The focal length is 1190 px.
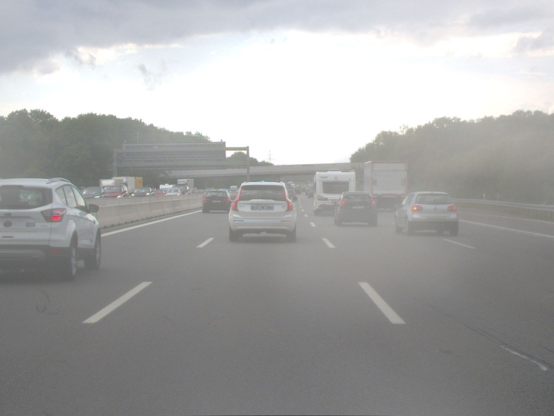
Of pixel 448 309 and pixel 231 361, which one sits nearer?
pixel 231 361

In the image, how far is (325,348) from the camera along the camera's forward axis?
11.5 m

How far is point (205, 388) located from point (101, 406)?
1061 mm

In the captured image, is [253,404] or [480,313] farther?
[480,313]

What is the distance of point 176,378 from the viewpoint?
9528 millimetres

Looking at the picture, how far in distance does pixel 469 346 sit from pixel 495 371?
5.61 ft

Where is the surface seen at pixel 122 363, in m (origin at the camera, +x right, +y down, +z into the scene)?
(-1.37, 1.37, 10.54)

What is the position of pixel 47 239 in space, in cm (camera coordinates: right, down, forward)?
(-333, 45, 1721)

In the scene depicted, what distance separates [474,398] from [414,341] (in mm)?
3319

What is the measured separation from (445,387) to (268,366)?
5.77ft

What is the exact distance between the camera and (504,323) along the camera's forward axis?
45.0ft

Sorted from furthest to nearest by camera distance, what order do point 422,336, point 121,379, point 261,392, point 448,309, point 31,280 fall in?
point 31,280 > point 448,309 > point 422,336 > point 121,379 > point 261,392

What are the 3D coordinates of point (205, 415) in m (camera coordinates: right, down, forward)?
(-0.48, 1.39, 7.97)

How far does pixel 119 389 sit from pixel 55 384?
55 centimetres

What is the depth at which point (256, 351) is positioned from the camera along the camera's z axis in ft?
36.4

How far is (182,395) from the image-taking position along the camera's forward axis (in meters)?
8.79

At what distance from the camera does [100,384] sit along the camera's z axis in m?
9.23

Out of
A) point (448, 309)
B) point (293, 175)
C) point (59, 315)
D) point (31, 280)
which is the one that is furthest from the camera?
point (293, 175)

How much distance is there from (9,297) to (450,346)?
779 centimetres

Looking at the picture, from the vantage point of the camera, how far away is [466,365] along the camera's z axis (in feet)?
34.3

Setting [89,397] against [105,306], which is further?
[105,306]

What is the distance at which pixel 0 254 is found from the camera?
17118mm

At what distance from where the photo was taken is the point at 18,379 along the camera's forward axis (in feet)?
31.1
